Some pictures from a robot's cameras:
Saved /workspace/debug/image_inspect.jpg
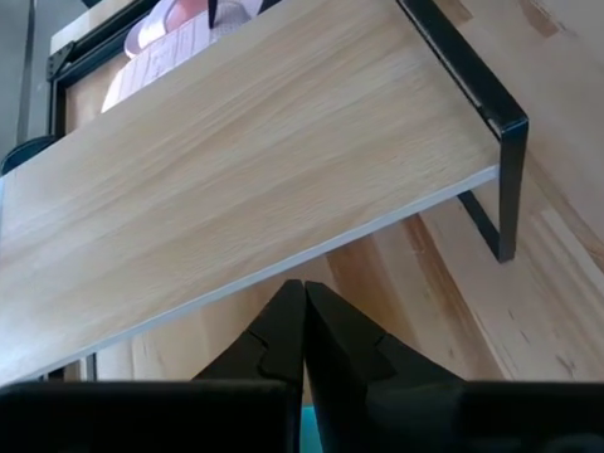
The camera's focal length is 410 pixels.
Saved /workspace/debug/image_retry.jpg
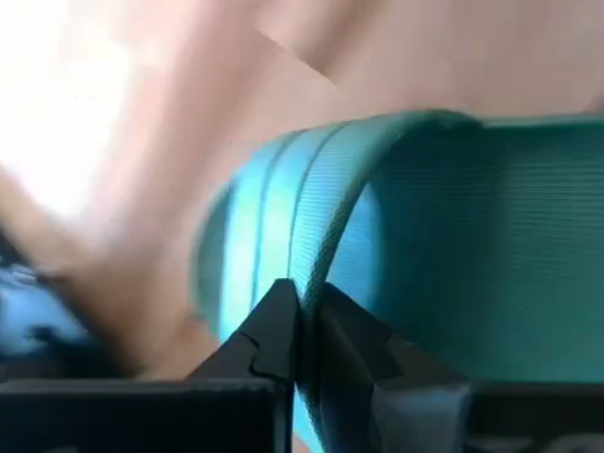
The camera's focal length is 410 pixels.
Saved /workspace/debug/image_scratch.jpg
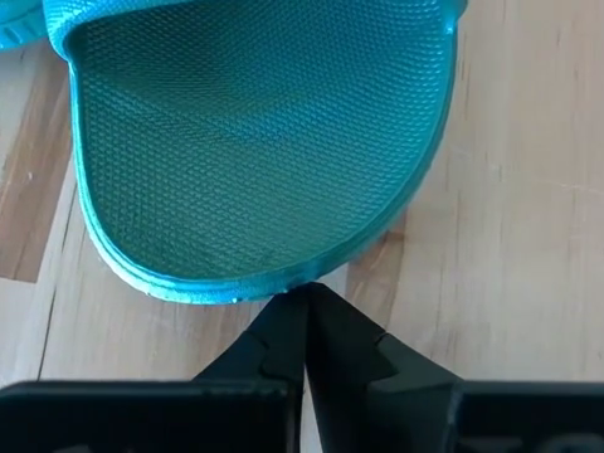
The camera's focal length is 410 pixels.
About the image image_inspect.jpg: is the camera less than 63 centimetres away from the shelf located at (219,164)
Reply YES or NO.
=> YES.
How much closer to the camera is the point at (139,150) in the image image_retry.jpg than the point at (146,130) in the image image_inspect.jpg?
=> 7.0 centimetres.
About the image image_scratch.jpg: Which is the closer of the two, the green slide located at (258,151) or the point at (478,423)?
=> The point at (478,423).
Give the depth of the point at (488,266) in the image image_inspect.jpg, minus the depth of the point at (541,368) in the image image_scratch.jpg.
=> 19.9 centimetres.
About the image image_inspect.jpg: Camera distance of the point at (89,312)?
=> About 25.7 centimetres.
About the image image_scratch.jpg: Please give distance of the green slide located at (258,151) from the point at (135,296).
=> About 5.4 centimetres.
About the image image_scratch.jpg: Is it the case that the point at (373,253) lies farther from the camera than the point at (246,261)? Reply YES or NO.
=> YES.
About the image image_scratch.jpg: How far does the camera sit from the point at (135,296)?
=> About 11.4 centimetres.
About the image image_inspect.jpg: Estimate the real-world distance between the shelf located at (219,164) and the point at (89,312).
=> About 12.9 centimetres.
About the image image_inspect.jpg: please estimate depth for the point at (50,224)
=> About 30.1 centimetres.
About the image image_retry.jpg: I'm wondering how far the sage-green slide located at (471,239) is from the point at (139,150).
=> About 18.4 centimetres.
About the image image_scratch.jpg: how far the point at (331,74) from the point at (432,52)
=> About 3.0 centimetres.
